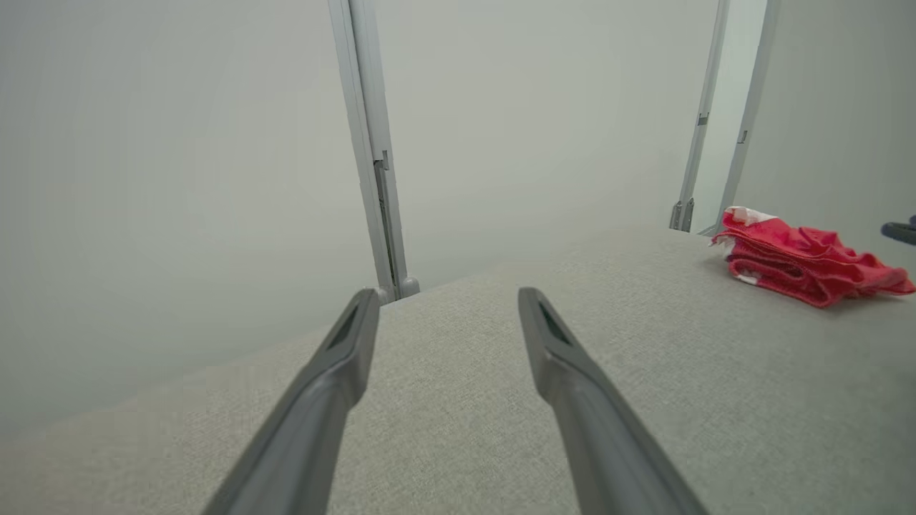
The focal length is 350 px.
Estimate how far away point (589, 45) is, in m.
0.755
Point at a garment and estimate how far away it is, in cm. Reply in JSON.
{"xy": [801, 265], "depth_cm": 34.0}
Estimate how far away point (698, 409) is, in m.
0.244
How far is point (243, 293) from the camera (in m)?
0.579
